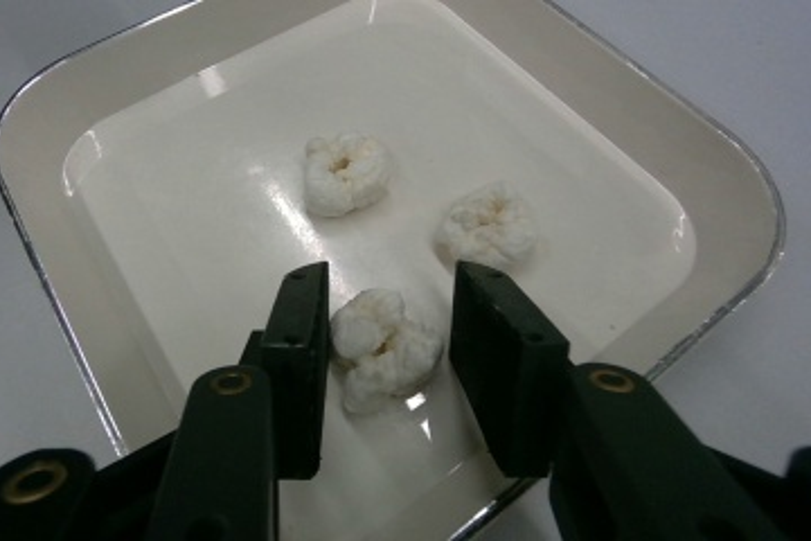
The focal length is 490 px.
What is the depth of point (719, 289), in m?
0.103
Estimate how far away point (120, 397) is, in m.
0.104
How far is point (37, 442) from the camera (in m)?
0.106
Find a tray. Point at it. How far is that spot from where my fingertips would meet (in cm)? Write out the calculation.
Where the fingertips would meet: pixel (389, 298), depth: about 11.2 cm
Tray: pixel (154, 131), depth: about 14.3 cm
Forward = object depth - fingertip depth = 14.3 - 11.2 = 3.1 cm
Right of the fingertips: about -6.6 cm
Down from the fingertips: about -4.7 cm
Straight-line distance = sqrt(forward^2 + right^2 + down^2) = sqrt(3.1^2 + (-6.6)^2 + (-4.7)^2) = 8.7 cm
